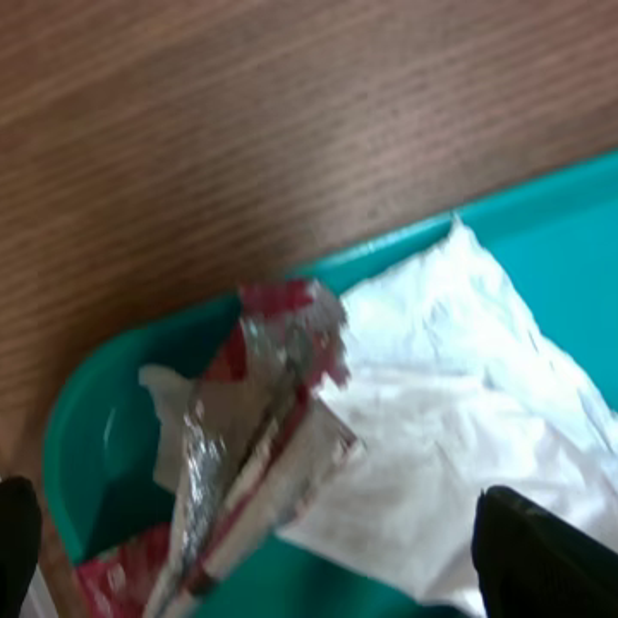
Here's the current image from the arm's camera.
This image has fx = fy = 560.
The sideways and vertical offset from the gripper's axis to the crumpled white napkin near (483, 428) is 0.067m right and 0.031m down.
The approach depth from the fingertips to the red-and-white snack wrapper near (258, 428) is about 0.028m.
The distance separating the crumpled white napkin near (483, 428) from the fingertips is 0.096m.
